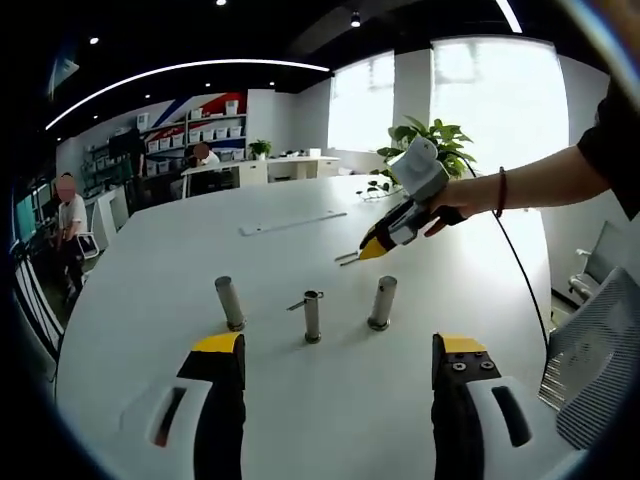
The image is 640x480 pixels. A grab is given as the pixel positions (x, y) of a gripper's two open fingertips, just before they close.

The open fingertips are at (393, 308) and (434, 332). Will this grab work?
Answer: No

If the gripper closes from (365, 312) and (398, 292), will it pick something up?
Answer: Yes

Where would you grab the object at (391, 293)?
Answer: [[360, 290], [408, 314]]

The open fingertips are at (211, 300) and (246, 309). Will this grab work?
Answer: Yes

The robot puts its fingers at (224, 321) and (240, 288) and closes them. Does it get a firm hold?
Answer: Yes

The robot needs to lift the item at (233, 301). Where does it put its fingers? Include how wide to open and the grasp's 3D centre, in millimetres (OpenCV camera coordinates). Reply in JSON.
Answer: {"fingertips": [[213, 307], [246, 297]], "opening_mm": 42, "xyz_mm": [-115, 66, 209]}

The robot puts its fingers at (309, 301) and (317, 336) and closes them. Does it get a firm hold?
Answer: Yes

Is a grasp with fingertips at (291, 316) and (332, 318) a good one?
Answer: Yes

